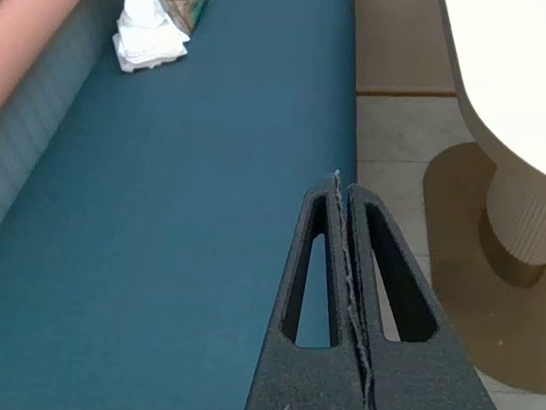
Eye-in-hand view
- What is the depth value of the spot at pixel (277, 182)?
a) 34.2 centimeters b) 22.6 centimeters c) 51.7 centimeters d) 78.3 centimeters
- d) 78.3 centimeters
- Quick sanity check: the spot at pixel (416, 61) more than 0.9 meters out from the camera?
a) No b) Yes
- b) Yes
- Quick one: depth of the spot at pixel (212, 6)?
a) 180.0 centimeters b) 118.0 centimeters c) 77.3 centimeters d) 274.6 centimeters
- b) 118.0 centimeters
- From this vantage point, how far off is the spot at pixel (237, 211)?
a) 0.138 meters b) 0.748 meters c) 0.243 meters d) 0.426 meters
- b) 0.748 meters
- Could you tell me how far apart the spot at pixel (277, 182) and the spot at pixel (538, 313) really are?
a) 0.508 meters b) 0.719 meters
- b) 0.719 meters
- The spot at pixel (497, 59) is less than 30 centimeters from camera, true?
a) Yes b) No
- b) No
